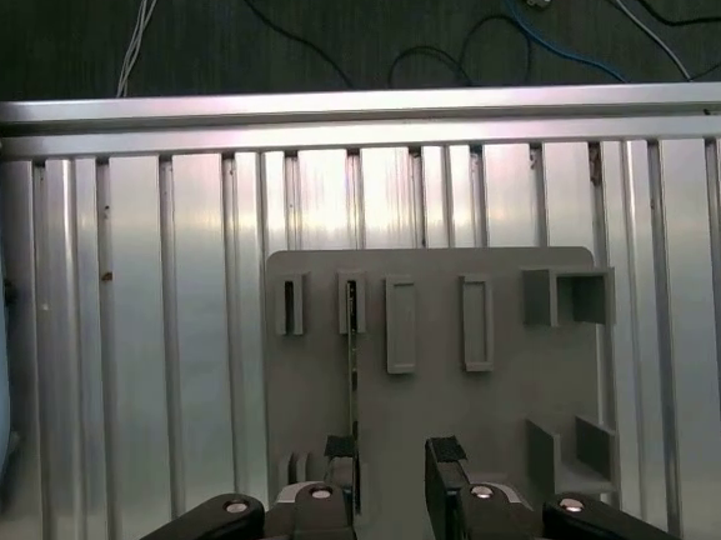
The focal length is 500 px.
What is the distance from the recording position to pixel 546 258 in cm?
31.4

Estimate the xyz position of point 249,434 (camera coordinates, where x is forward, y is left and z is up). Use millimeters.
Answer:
(311, 70, -103)

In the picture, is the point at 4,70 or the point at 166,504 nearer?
the point at 166,504

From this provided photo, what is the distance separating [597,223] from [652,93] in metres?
0.093

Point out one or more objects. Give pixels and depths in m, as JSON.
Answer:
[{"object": "grey tray", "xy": [499, 400], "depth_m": 0.309}]

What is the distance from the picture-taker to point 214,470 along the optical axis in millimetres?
309

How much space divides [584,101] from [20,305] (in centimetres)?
38.4

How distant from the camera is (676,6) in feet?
3.977

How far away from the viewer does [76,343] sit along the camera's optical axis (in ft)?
1.013

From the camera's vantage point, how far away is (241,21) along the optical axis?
1.160 metres

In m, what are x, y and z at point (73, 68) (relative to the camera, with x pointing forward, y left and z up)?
(1.148, 0.674, 0.474)

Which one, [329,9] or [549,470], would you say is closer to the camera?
[549,470]

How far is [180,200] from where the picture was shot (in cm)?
31.4

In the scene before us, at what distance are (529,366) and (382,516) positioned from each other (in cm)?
13.0

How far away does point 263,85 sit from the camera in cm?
115.8

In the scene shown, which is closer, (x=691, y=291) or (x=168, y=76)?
(x=691, y=291)

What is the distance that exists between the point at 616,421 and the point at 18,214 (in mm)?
405

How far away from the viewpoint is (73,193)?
0.312 meters
